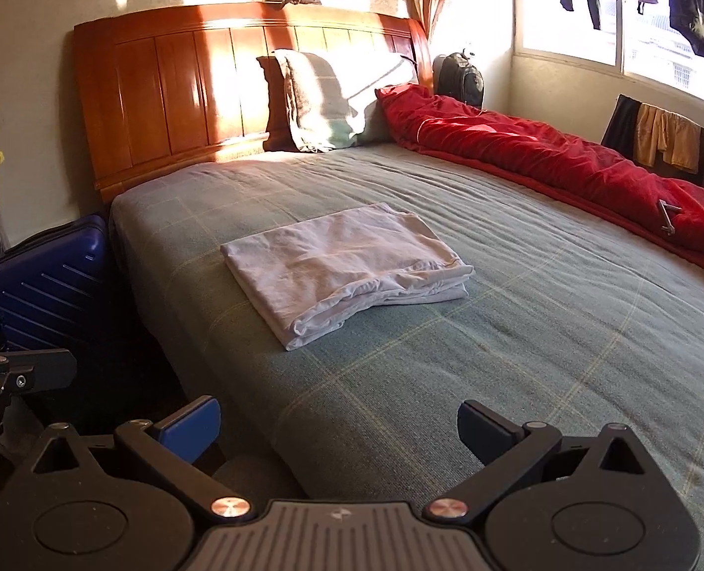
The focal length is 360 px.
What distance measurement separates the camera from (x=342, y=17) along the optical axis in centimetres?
118.5

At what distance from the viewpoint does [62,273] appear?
2.013 feet

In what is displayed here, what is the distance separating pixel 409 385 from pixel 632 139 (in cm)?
188.7

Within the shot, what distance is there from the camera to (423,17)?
1.412 meters

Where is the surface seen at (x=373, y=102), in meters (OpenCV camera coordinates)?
(0.081, -0.671, 1.230)

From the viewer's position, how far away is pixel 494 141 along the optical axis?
0.964m

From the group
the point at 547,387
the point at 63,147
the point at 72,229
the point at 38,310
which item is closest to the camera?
the point at 547,387

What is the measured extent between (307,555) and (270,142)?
50.60 inches

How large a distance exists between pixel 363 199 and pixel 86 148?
86.2 centimetres

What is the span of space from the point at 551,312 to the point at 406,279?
19.0cm

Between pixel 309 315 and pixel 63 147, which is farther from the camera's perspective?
pixel 63 147

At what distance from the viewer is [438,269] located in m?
0.439

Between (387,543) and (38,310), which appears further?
(38,310)

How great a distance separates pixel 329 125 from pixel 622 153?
4.798 ft

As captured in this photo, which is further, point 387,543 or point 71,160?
point 71,160

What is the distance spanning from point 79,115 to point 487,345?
1.180 m

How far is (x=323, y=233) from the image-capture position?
537 mm

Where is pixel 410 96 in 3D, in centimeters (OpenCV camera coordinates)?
(21.8, -69.5, 121.8)

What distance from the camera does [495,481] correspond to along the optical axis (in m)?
0.060

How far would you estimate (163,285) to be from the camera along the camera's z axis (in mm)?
520

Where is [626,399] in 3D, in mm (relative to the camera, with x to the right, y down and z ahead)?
(286, 110, 290)

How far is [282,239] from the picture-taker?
52.0cm

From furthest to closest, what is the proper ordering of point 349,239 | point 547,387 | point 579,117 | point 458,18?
1. point 579,117
2. point 458,18
3. point 349,239
4. point 547,387
